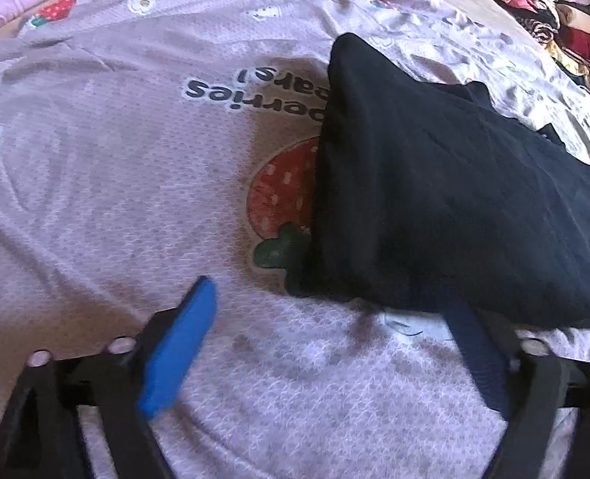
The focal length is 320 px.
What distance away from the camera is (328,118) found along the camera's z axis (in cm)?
18.5

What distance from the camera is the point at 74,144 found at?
172mm

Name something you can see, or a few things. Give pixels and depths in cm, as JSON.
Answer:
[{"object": "strawberry-print quilt", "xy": [118, 179], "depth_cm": 16.8}]

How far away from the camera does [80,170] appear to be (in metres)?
0.166

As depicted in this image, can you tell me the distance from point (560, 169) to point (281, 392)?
1.131ft

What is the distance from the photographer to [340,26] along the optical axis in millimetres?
317

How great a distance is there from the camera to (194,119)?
7.88 inches

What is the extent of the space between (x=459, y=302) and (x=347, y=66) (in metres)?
0.182

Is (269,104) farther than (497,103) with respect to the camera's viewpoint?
No

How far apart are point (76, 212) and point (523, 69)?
702mm

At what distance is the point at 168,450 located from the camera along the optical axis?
105 millimetres

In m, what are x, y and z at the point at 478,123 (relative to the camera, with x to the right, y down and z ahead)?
(0.164, -0.101, 0.243)

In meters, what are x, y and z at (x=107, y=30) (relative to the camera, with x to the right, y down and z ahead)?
(-0.193, -0.194, 0.228)

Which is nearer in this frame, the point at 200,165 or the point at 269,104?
the point at 200,165

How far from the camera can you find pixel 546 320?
16.2cm

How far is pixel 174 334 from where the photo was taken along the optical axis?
0.084 meters

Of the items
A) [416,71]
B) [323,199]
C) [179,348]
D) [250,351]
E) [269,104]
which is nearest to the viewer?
[179,348]

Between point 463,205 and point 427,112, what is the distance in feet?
0.300
